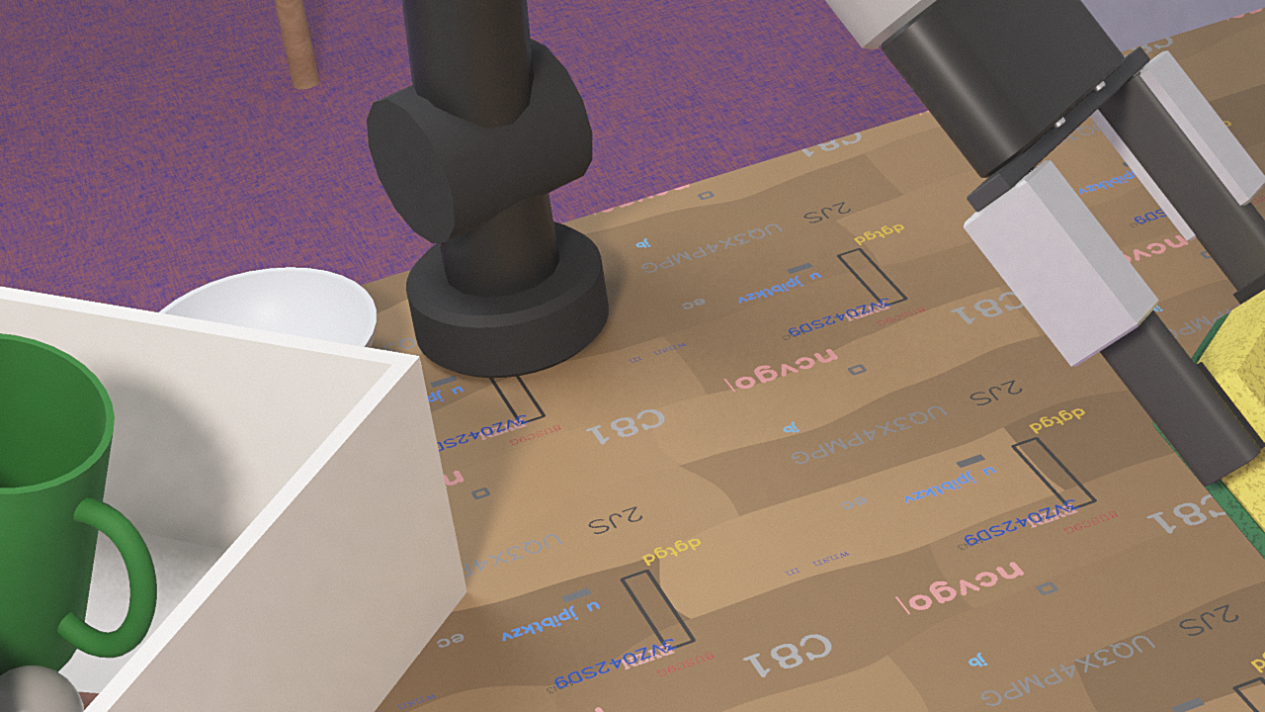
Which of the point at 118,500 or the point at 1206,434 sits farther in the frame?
the point at 118,500

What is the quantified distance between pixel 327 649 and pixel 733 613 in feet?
0.563

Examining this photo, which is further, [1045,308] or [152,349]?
[152,349]

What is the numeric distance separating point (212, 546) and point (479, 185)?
0.652 feet

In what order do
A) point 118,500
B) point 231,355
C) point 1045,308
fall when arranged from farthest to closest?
point 118,500
point 231,355
point 1045,308

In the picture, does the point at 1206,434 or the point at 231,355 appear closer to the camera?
the point at 1206,434

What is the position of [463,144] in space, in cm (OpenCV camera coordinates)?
(-7.5, -9.4, 126.6)

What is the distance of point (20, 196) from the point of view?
2808mm

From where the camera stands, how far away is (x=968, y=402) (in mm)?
1266

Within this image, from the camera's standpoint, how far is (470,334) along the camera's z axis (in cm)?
131.5

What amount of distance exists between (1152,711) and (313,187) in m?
1.765

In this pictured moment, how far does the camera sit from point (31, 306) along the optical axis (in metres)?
1.206

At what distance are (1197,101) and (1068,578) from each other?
0.273 metres

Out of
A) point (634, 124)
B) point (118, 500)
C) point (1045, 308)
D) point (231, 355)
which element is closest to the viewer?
point (1045, 308)

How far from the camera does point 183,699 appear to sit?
101.4cm

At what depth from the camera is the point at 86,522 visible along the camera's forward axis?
104.5 centimetres

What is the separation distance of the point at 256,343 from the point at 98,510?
13.8 cm

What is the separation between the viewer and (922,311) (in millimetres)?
1332

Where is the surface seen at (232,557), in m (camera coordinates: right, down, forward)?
(-0.146, 0.073, 1.037)

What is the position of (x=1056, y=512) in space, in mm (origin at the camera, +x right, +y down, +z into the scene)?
(178, 66, 1192)

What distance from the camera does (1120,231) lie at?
4.486ft

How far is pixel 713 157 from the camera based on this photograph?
2697 mm

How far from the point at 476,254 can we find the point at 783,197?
0.639ft
